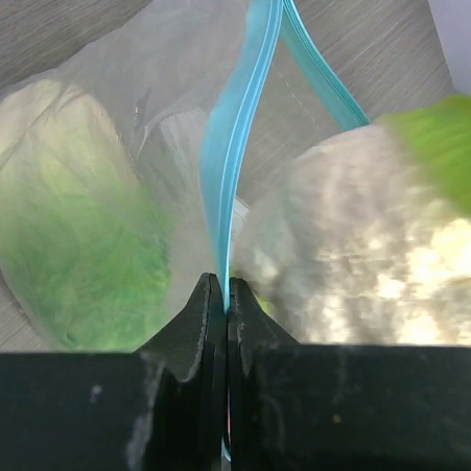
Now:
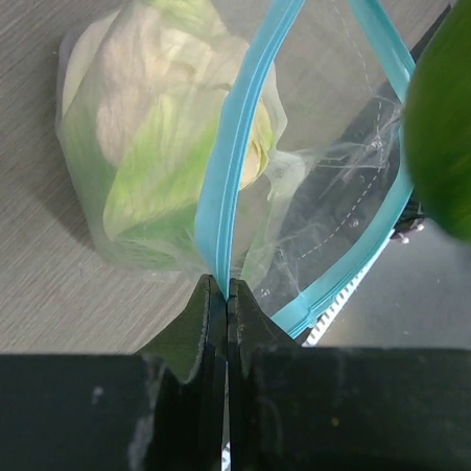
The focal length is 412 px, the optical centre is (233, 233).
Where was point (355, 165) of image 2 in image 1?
hidden
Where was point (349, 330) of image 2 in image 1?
hidden
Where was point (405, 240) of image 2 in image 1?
hidden
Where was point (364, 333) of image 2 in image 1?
hidden
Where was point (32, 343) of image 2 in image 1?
hidden
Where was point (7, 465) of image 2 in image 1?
on the gripper
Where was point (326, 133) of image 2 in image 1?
hidden
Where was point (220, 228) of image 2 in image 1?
moved
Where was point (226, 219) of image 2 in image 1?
moved
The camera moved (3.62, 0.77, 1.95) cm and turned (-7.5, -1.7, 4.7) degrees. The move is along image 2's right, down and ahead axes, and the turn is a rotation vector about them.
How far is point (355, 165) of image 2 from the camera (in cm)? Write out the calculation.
Match in image 1: hidden, so can't triangulate
Estimated depth ≈ 49.2 cm
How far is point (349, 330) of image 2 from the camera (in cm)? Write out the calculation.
Match in image 1: hidden, so can't triangulate
Estimated depth ≈ 54.5 cm
